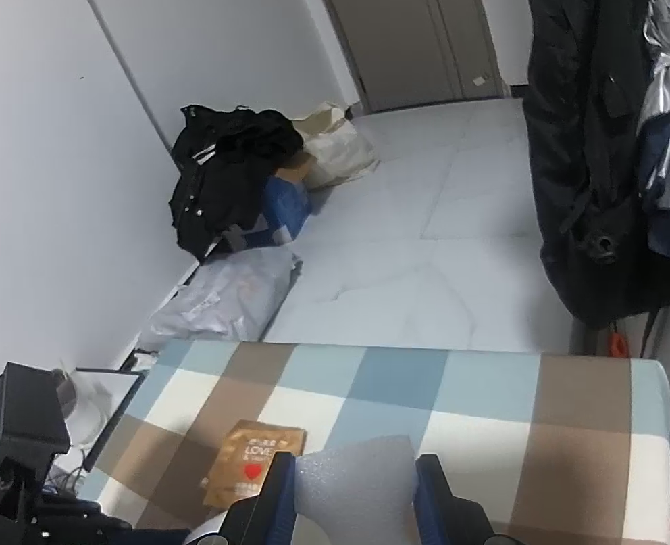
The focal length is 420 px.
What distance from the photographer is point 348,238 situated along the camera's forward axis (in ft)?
4.272

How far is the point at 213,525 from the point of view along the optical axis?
8.75 inches

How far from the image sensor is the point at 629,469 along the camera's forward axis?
0.162 meters

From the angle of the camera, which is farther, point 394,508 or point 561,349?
point 561,349

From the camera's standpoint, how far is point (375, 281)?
1.079 m

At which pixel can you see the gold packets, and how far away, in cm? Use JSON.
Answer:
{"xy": [255, 460], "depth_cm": 25.2}

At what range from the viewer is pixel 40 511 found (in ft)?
0.548

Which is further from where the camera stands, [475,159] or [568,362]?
[475,159]

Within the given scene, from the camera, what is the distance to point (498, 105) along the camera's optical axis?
1.963 m

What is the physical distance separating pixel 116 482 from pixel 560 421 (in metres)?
0.344

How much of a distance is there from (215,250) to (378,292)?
0.723m

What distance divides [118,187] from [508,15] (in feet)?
6.391

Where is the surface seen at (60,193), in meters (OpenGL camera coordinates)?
(-0.742, 0.253, -0.949)

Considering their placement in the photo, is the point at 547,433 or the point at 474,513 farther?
the point at 547,433

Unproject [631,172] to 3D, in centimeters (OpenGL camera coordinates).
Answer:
(23.7, 9.6, -27.3)

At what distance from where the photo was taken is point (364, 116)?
2.420 m

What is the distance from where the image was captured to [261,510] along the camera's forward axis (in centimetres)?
8.0

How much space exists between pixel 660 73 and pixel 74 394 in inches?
41.92

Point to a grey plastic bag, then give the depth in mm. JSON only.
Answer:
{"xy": [225, 301], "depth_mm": 1029}
